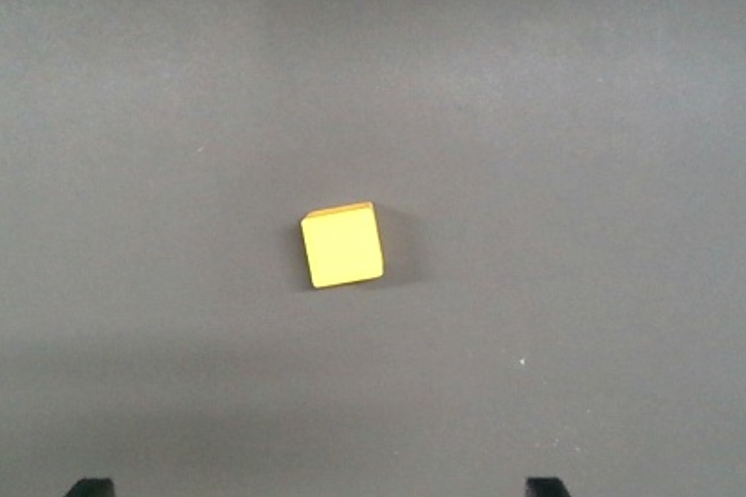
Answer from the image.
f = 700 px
The block has a width of 52 millimeters.
